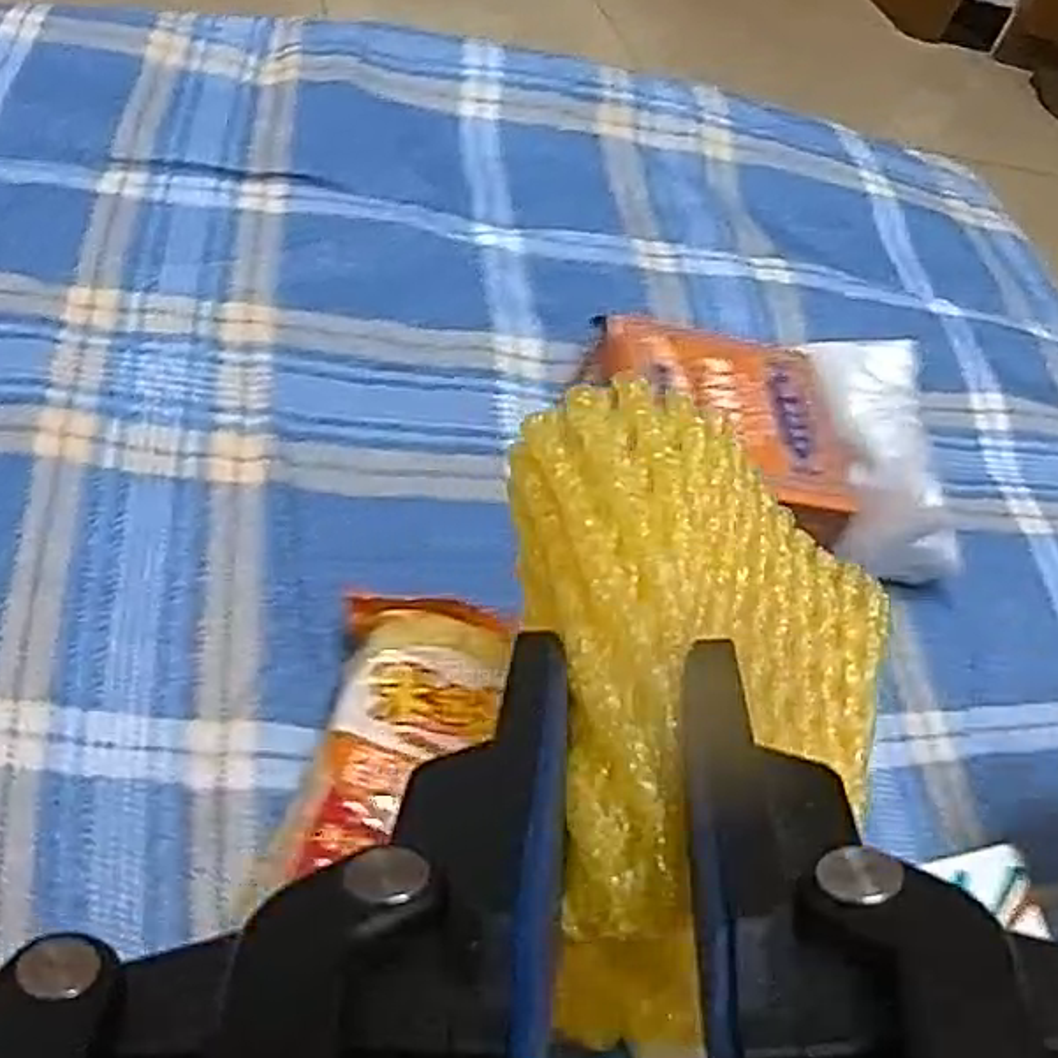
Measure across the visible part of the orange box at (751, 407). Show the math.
Physical size: about 5.7 cm
Edge pixels: (613, 316), (849, 473)
Size in pixels = sqrt((849 - 613)^2 + (473 - 316)^2) = 283 px
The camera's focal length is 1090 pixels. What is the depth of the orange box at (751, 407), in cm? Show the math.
Distance from the camera = focal length * physical size / size in pixels = 1090 * 5.7 / 283 = 22.0 cm
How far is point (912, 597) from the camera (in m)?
0.26
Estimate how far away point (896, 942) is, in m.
0.07
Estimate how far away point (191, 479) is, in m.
0.21
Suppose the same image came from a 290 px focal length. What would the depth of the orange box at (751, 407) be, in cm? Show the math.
Distance from the camera = focal length * physical size / size in pixels = 290 * 5.7 / 283 = 5.8 cm
